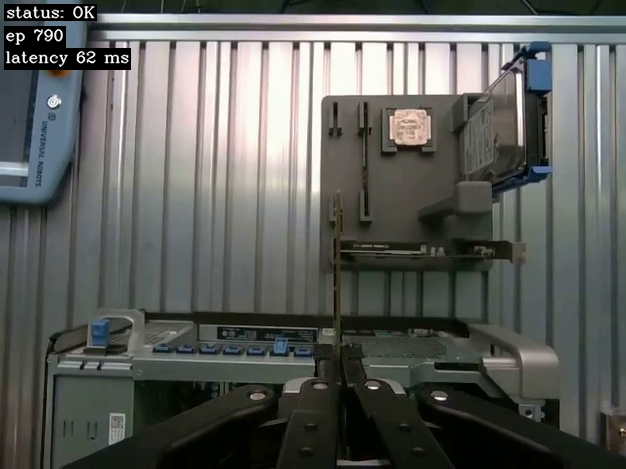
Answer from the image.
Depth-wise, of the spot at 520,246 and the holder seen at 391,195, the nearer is the spot at 520,246.
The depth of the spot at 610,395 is 0.46 metres.
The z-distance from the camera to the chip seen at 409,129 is 0.46 metres.
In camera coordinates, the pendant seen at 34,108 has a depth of 0.46 metres.
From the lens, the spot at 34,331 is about 0.48 metres away.
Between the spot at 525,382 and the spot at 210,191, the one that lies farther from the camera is the spot at 210,191.
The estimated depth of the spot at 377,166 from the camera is 0.47 metres.
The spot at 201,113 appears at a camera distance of 0.49 metres.
